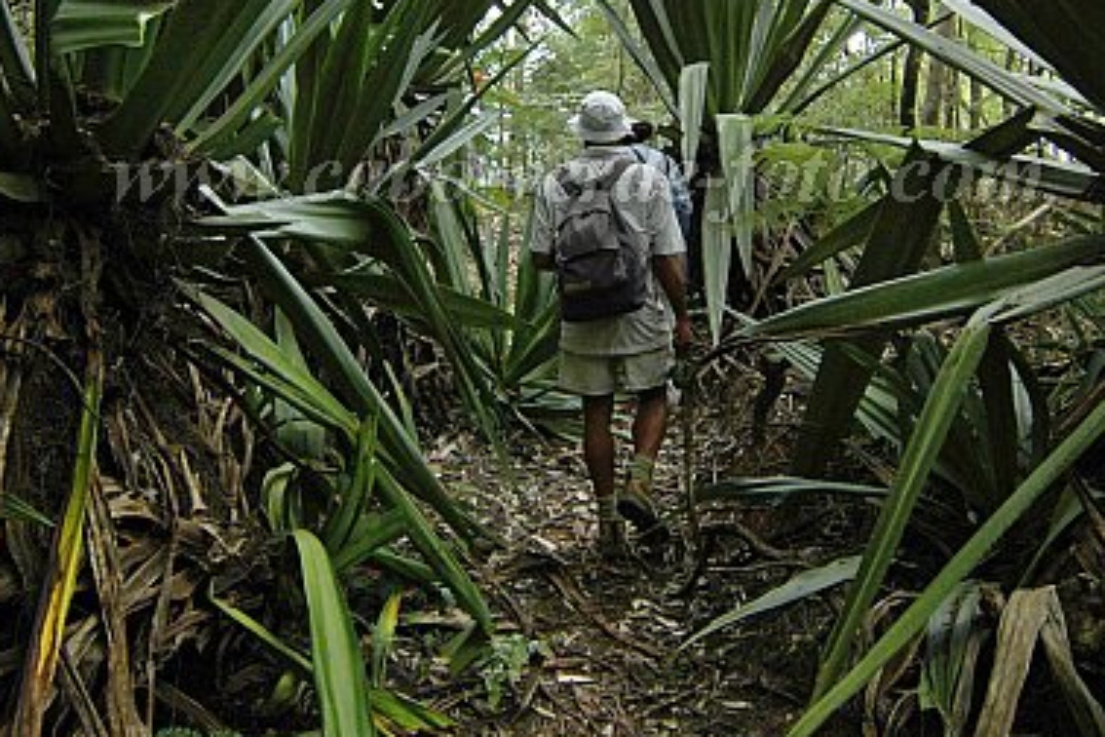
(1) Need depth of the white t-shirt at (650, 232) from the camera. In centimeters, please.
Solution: roughly 482.7 centimeters
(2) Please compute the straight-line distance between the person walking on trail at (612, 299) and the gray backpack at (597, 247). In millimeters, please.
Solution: roughly 183 millimeters
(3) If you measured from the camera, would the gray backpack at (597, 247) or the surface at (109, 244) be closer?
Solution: the surface at (109, 244)
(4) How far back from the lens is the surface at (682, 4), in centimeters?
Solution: roughly 599.3 centimeters
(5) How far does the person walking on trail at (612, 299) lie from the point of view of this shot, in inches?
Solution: roughly 184.3 inches
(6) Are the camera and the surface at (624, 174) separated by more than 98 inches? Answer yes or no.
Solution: yes
